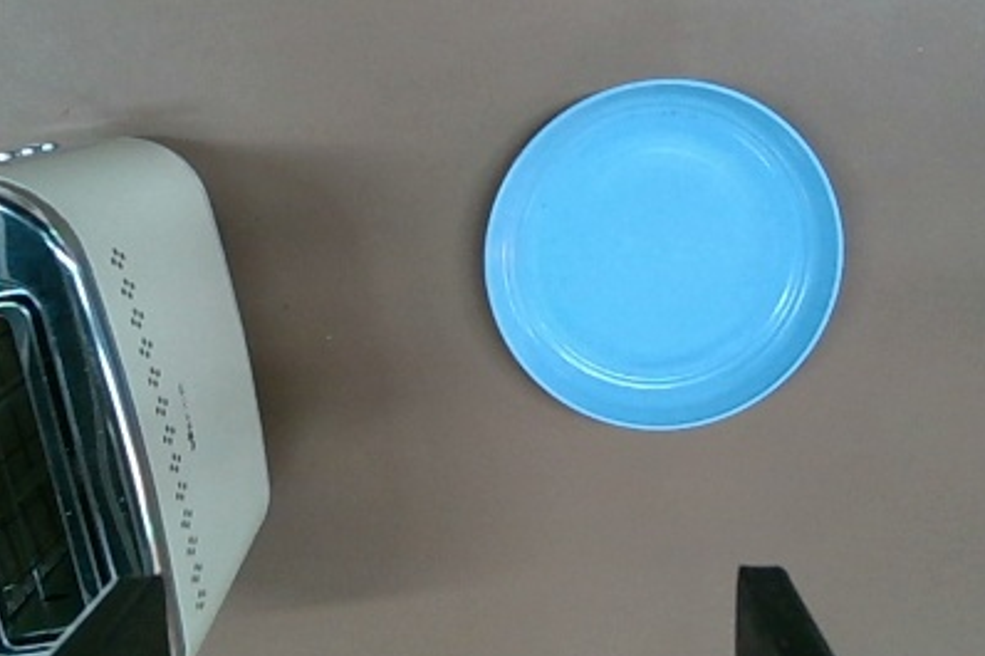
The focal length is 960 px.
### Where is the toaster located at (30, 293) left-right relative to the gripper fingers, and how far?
Left 17.5 centimetres

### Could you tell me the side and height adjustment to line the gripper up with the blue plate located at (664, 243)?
Right 9.1 centimetres, up 2.0 centimetres

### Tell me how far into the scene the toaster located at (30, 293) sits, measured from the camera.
36.1 centimetres

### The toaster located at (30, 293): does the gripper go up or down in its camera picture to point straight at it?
Up

